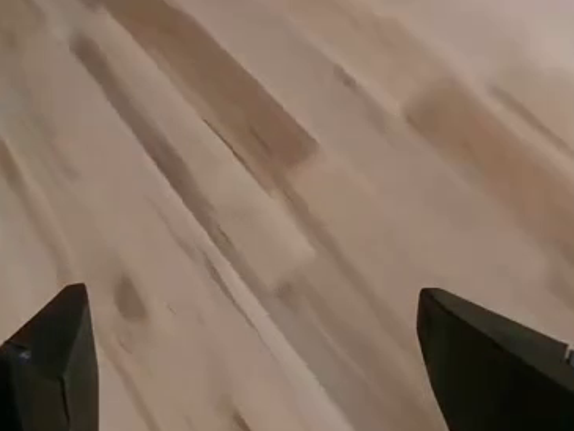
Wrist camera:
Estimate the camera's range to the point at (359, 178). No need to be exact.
Its depth is about 0.30m.

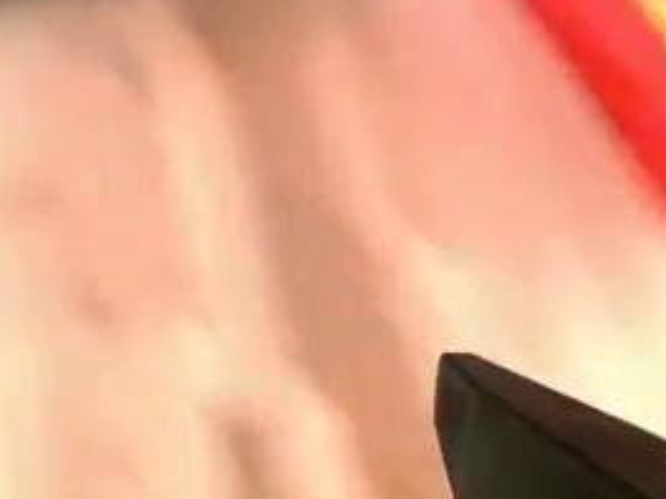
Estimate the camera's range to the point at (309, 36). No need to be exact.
Its depth is about 0.37m.

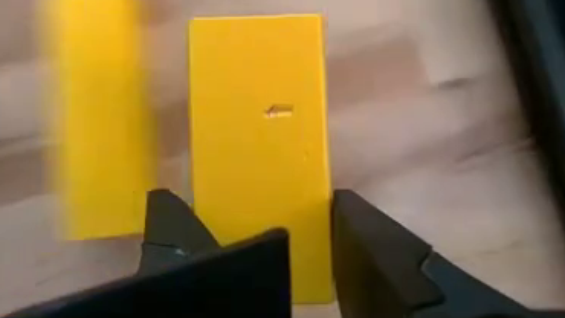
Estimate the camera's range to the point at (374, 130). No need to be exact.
Its depth is about 0.17m.

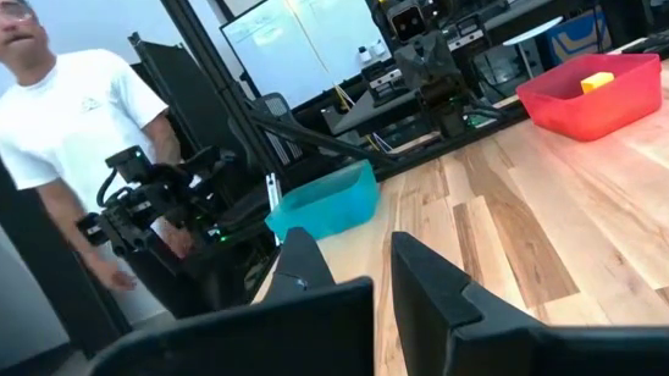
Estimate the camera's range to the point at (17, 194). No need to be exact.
Its depth is about 2.76m.

